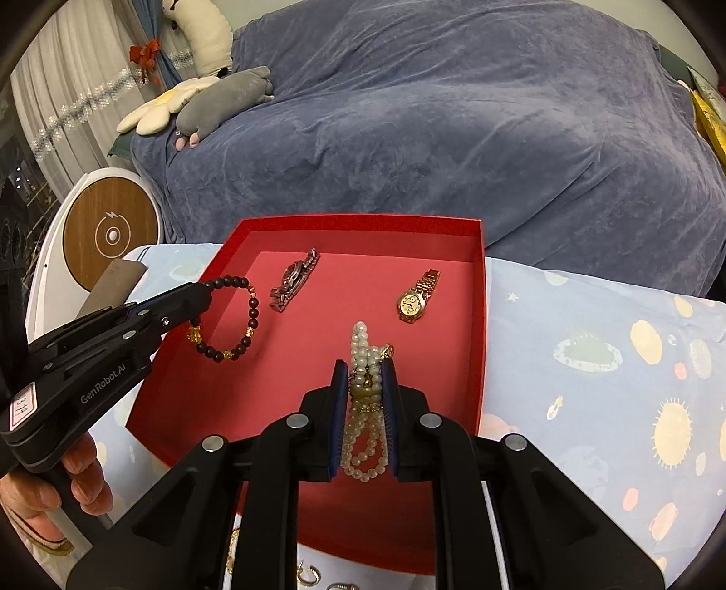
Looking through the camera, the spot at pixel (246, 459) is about 6.5 cm away.
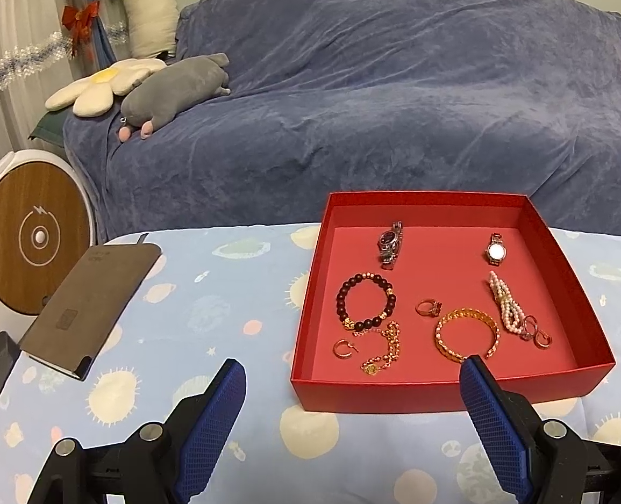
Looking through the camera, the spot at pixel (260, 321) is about 31.2 cm away.
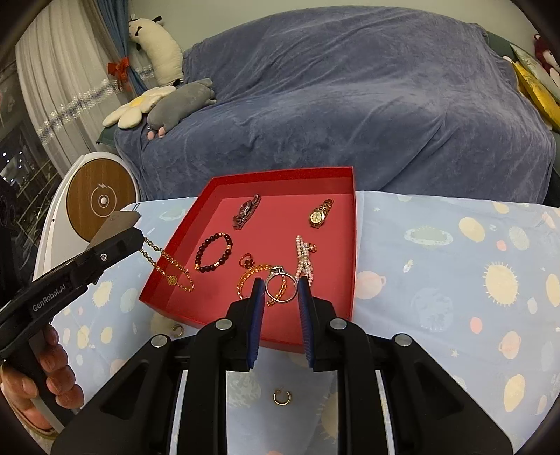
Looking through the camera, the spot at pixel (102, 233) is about 41.9 cm away.
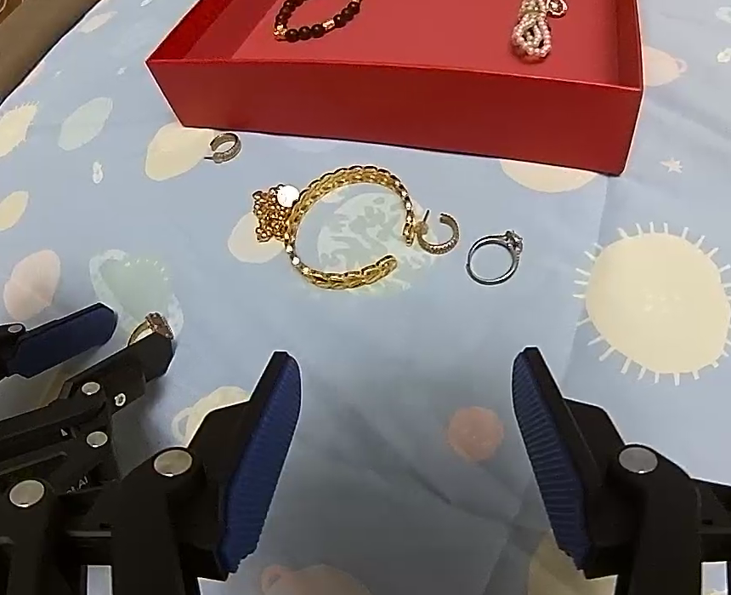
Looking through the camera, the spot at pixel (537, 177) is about 21.5 cm away.
